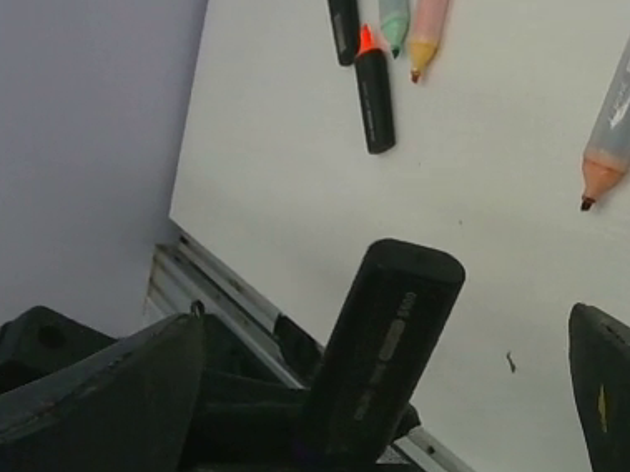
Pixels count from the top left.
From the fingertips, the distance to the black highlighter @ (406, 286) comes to 0.010 m.
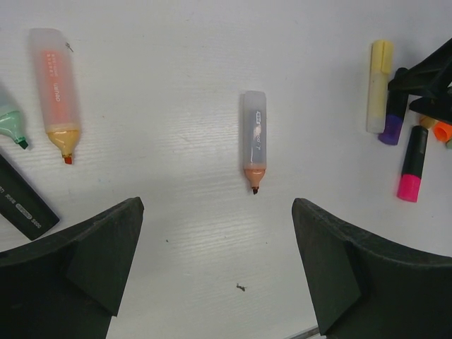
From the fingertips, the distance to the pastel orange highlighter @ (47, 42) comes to 0.187 m.
